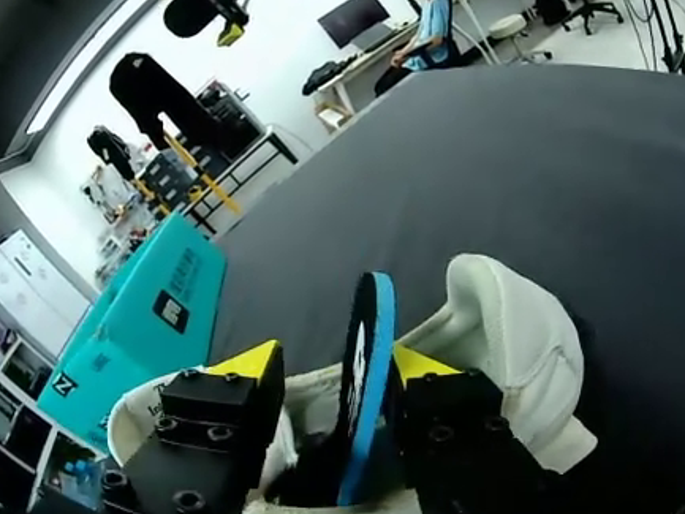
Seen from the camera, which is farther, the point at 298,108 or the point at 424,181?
the point at 298,108

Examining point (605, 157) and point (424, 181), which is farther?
point (424, 181)

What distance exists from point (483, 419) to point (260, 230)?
2.160 feet

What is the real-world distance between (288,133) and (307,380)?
308.6cm

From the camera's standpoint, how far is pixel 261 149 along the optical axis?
2985mm

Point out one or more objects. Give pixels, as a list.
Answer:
- blue insole (367, 375)

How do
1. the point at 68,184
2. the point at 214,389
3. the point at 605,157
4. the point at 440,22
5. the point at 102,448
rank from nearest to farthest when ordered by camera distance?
the point at 214,389 → the point at 605,157 → the point at 102,448 → the point at 440,22 → the point at 68,184

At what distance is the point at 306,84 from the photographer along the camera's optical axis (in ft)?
8.399

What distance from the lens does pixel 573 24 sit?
6.594 feet

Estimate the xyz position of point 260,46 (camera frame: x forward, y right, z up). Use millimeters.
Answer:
(2518, -743, 1882)

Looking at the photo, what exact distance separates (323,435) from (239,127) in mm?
2708

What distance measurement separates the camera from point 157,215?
269.0 centimetres

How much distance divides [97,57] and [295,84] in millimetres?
2115

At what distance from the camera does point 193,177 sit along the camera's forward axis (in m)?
2.593

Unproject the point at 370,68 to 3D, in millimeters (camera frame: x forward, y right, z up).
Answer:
(2657, 269, 1679)

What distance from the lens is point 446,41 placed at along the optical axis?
186.9 cm

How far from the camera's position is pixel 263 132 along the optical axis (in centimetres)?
256.2

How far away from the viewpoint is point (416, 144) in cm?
49.0
